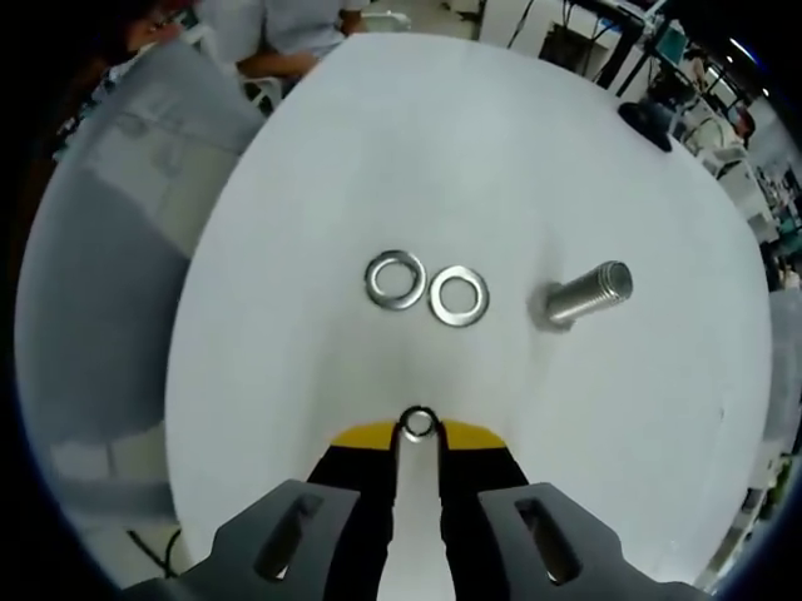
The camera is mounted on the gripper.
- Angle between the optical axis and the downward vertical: 14 degrees
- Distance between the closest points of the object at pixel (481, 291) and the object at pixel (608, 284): 30 millimeters
